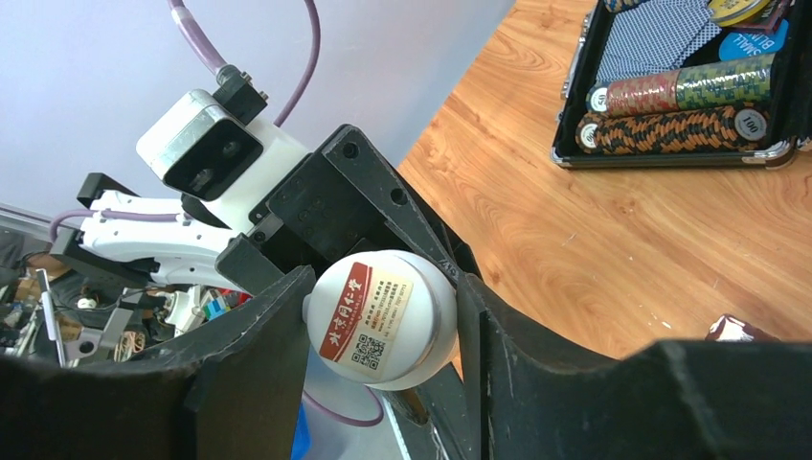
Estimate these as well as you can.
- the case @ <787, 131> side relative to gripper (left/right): right
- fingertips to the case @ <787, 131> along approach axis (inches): 6.8
